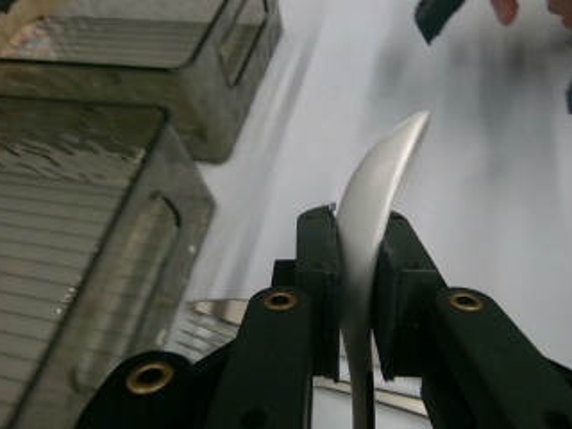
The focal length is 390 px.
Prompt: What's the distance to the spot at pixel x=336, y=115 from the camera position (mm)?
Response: approximately 270mm

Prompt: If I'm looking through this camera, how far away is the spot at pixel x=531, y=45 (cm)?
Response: approximately 27cm

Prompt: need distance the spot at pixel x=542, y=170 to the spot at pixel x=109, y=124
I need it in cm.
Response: approximately 24cm

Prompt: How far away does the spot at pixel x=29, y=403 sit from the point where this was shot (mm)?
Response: approximately 125mm

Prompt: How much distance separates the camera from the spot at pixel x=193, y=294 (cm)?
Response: approximately 22cm

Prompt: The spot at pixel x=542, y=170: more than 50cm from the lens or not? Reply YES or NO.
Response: NO

